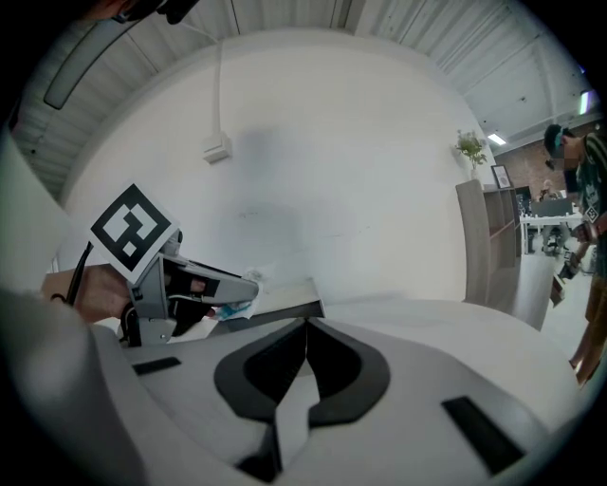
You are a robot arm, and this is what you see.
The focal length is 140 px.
distance from camera to the point at x=426, y=154? In inches, please. Leave out the unit.
17.8
Can you tell how far the point at x=424, y=158 is from the camera? In inches, please. Leave out the unit.
17.8
I'd like to know the distance between the point at x=424, y=158 and the point at x=301, y=128. In inches, please. Leave out the unit.
20.7
From this vantage point, how far off is the point at x=373, y=209? In inches, please. Leave out the unit.
17.6
How far away from the viewer does the point at x=264, y=233 sit? In inches, please. Leave out the unit.
17.0
Checking: how far is the point at x=264, y=233 from the point at x=373, y=209? In inches, please. Leave out the unit.
14.4
is the point at x=242, y=229 closer than 9.6 in to the camera
Answer yes or no.
no
How far is the point at x=298, y=180 from me, looking through this camera? In inches, please. Leave out the unit.
16.9
